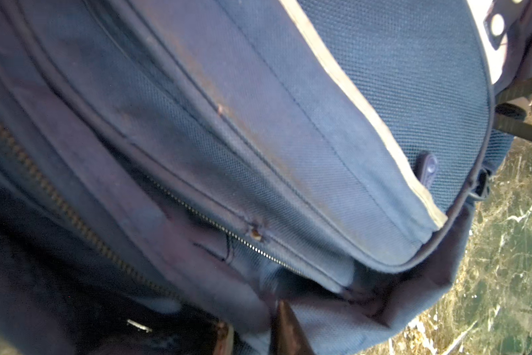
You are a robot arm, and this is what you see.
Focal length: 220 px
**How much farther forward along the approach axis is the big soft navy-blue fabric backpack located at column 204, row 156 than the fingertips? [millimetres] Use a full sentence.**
For the fingertips to be even with the big soft navy-blue fabric backpack located at column 204, row 156, the arm must advance 16 millimetres.

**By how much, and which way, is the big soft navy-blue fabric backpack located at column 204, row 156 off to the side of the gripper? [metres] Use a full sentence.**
Centering the tool tip on the big soft navy-blue fabric backpack located at column 204, row 156 calls for a sideways translation of 0.018 metres left.

